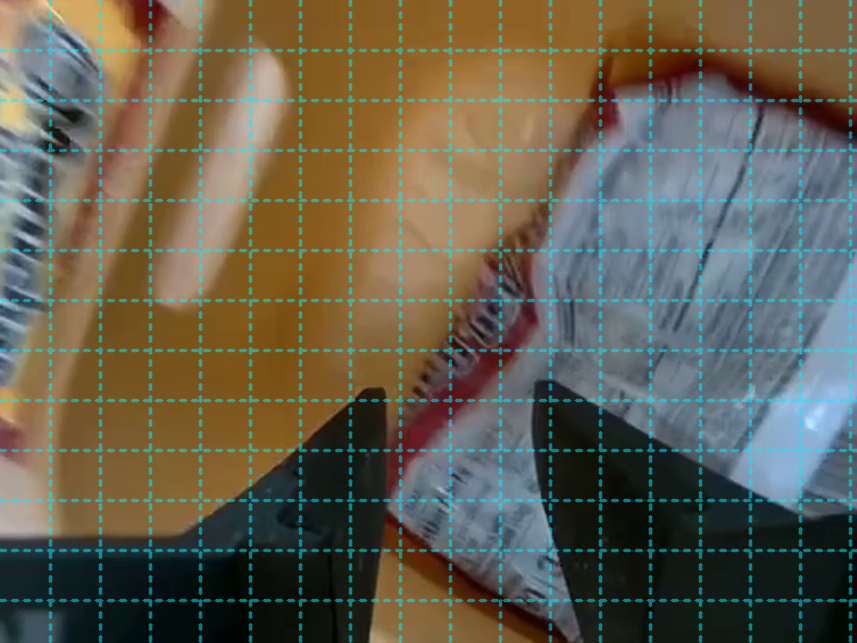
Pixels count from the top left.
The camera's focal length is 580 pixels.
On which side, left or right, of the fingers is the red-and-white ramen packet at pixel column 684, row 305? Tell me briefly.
Going by the photo, right.
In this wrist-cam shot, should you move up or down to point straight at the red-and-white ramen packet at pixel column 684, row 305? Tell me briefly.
Up, in the image.
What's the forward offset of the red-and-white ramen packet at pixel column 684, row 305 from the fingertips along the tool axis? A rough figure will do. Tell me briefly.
Roughly 33 mm.
